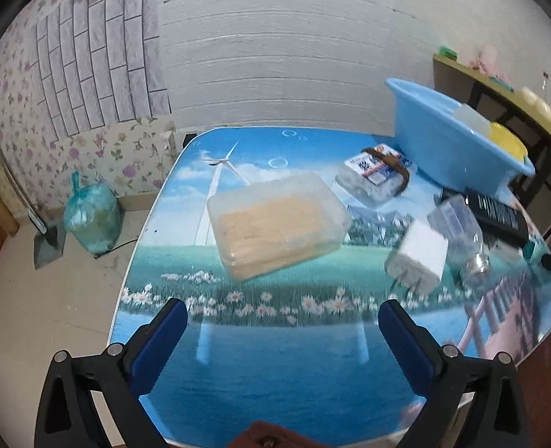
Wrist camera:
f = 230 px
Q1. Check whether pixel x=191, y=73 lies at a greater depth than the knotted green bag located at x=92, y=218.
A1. No

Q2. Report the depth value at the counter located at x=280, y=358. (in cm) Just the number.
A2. 11.6

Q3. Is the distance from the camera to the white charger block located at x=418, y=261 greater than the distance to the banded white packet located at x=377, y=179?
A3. No

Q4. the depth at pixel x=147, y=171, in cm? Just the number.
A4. 82.1

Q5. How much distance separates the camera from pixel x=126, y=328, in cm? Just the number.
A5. 12.1

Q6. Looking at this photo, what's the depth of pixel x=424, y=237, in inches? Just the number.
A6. 5.7

